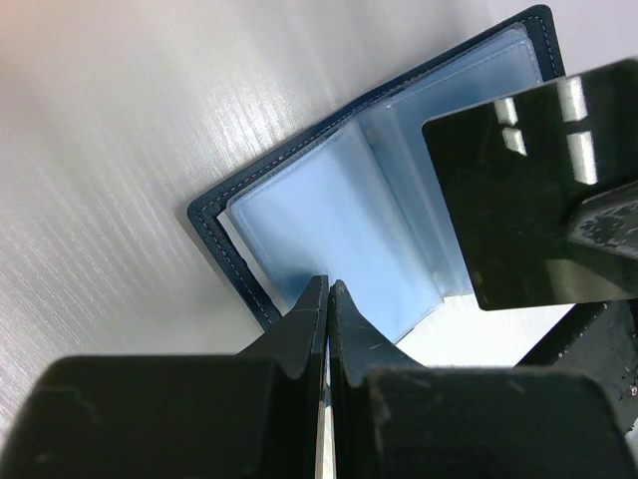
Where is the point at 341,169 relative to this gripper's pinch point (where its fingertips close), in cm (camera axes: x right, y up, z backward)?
(0.6, 4.6, -0.1)

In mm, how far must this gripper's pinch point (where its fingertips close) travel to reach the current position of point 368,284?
22

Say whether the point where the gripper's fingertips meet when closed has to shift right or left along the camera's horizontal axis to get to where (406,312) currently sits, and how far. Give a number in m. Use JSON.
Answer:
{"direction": "right", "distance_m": 0.036}

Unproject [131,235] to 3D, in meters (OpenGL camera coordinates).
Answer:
(-0.063, 0.002, -0.126)

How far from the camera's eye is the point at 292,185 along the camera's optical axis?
14.3 centimetres

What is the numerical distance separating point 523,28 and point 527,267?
0.276 feet

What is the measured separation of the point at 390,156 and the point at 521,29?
0.205 ft

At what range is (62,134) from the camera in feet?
0.373

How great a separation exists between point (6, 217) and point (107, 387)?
108mm

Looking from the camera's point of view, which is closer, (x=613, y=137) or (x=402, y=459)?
(x=402, y=459)

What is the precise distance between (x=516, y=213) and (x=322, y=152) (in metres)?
0.070

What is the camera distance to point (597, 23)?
22.6 cm

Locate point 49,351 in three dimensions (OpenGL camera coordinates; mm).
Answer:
(-85, -35, -119)

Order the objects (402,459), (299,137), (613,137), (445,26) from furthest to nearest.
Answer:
(445,26) → (299,137) → (613,137) → (402,459)

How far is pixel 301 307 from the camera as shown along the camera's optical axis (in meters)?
0.110

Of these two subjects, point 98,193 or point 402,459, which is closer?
point 402,459

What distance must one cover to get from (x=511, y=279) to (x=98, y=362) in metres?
0.137

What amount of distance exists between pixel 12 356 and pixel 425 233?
5.95 inches

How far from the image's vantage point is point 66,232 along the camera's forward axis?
0.117 metres

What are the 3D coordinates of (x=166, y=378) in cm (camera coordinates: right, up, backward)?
(-1.3, -1.2, -3.3)

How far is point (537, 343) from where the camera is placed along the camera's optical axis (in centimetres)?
24.2

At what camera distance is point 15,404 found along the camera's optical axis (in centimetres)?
11.7

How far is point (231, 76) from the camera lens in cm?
13.4

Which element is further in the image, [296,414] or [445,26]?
[445,26]

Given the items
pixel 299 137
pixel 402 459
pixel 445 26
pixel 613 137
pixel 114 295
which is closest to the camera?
pixel 402 459

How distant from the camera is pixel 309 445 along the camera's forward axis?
0.064m

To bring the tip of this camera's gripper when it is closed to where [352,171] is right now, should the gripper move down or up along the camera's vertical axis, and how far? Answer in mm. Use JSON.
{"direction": "up", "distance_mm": 46}
